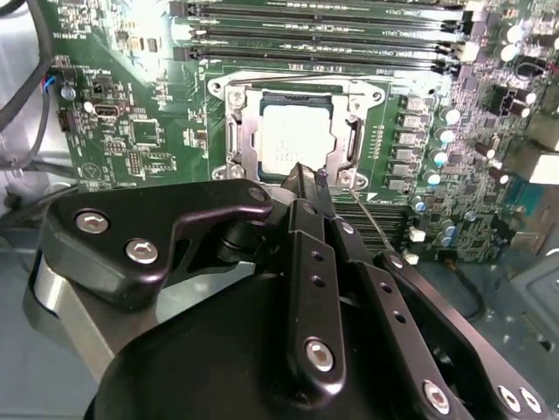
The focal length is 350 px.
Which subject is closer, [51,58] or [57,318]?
[57,318]

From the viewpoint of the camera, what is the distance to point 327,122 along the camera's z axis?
0.666 feet

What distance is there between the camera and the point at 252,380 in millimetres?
61

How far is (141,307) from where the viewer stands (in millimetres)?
72

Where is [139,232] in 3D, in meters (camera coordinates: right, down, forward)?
(-0.030, 0.005, 0.075)

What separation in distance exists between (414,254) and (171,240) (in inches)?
7.97

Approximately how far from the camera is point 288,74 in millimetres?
195

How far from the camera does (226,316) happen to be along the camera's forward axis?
0.235ft

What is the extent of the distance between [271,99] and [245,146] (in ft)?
0.105

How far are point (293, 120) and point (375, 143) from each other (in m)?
0.055

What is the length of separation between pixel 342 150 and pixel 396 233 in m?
0.077

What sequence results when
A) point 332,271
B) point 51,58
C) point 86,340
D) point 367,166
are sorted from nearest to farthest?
point 86,340
point 332,271
point 51,58
point 367,166

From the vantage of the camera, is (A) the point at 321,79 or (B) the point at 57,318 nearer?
(B) the point at 57,318

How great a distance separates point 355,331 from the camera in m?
0.083

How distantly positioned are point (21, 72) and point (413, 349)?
25.8cm

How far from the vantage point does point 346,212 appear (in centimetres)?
24.0

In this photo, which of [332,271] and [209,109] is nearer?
[332,271]

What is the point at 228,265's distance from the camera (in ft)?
0.354

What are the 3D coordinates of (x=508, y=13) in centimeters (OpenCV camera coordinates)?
(12.3, -10.3, 18.2)

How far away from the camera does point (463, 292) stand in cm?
23.2

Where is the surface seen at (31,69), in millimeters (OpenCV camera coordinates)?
(-151, -85, 209)

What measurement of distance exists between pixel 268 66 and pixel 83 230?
0.504 ft

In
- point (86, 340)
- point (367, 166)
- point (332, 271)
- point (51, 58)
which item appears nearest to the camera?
point (86, 340)
